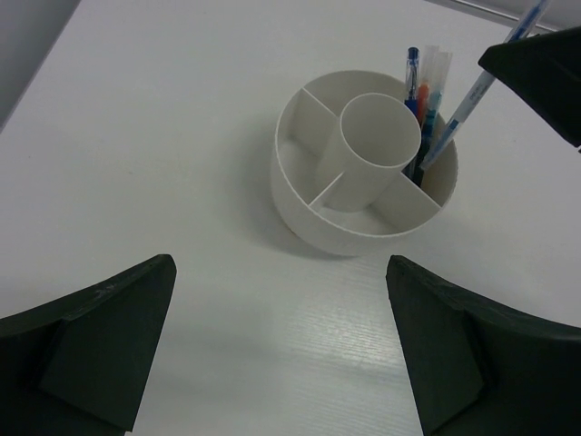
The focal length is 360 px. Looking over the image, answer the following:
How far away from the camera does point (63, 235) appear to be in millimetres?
314

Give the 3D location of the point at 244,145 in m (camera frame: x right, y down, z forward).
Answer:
(-0.050, -0.079, 0.366)

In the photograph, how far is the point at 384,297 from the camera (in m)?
0.33

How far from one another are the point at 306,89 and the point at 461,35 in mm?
313

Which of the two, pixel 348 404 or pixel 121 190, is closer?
pixel 348 404

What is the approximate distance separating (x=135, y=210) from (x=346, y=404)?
0.26 metres

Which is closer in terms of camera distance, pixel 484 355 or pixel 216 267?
pixel 484 355

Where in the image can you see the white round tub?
(313, 194)

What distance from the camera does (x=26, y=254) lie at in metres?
0.30

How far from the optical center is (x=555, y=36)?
0.20 m

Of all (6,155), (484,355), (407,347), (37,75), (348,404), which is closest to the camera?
(484,355)

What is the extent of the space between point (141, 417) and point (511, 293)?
0.36 m

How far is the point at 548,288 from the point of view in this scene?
361 millimetres

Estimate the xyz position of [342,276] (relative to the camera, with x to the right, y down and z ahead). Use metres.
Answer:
(0.047, 0.051, 0.335)

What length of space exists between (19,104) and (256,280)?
0.968ft

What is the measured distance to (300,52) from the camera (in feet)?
1.37

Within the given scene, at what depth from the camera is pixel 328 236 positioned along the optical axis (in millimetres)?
269

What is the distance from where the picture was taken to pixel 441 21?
1.543ft
